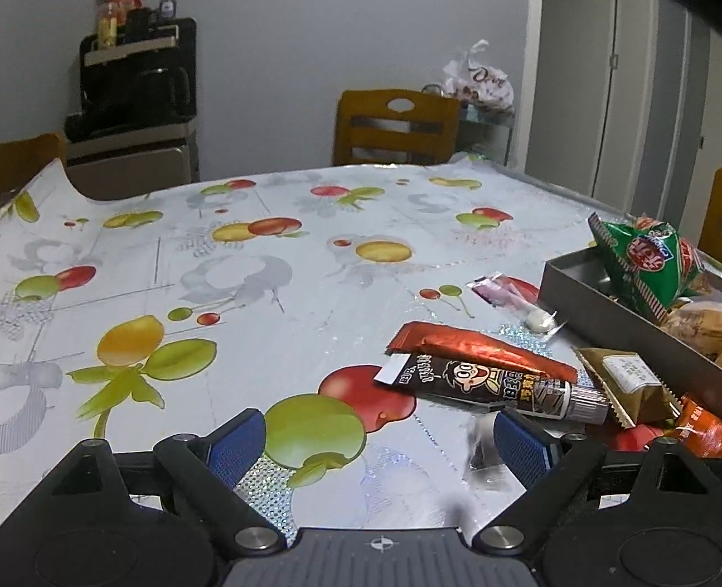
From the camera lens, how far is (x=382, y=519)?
0.160 metres

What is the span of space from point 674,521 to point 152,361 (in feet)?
0.916

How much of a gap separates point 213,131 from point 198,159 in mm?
115

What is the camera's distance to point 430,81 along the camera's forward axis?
4.813 feet

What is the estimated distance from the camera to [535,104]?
8.257 ft

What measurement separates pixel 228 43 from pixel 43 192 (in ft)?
3.356

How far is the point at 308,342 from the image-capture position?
0.274m

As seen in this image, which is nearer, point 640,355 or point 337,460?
point 337,460

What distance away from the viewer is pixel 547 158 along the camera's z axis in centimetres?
256.1

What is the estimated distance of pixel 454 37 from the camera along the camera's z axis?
4.590 feet

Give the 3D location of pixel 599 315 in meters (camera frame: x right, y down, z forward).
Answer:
(0.168, 0.014, 0.260)

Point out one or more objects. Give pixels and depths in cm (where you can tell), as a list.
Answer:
- small clear-wrapped candy (484, 457)
- gold packet (626, 384): 19.2 cm
- fruit-print tablecloth (161, 289): 33.6 cm
- red-and-brown snack tube (490, 373): 22.2 cm
- grey tray (590, 289): 26.5 cm

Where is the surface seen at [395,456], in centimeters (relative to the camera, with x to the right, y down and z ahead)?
(1.6, 7.9, 19.1)

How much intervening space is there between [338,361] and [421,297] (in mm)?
104

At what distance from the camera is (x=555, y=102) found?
7.768 ft

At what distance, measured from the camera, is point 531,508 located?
6.3cm

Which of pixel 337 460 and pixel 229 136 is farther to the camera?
pixel 229 136

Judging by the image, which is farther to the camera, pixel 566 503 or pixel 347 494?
pixel 347 494
